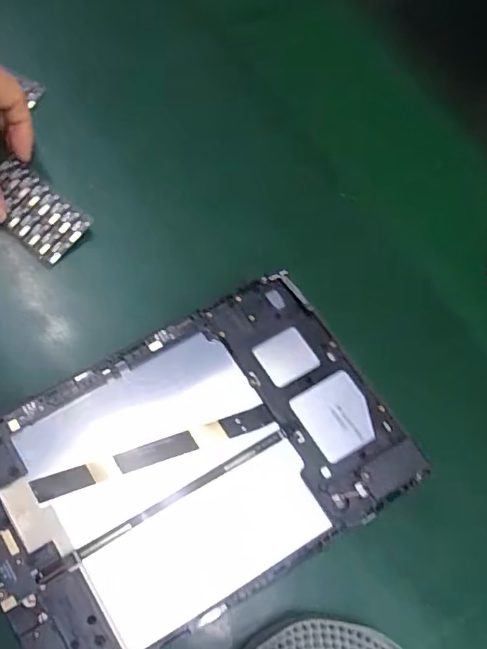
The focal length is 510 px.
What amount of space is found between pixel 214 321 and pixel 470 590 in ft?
0.709

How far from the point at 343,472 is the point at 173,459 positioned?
3.76 inches

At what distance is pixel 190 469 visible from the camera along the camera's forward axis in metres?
0.286

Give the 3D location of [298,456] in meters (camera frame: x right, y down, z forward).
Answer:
(0.026, 0.079, 0.301)

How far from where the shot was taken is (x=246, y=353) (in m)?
0.319

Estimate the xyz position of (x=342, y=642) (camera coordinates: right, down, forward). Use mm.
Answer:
(50, 177, 281)

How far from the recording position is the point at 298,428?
12.15 inches

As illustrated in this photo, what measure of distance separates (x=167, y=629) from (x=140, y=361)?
0.487ft

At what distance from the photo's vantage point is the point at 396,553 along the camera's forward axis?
31.4cm

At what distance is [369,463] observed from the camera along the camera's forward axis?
307mm

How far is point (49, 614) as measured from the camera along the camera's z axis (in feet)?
0.754

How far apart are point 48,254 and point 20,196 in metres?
0.048

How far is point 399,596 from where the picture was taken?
303 mm

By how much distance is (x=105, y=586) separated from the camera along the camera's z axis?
0.248m

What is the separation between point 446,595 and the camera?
31.6 centimetres

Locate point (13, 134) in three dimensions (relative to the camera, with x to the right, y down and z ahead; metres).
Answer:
(-0.160, -0.126, 0.342)
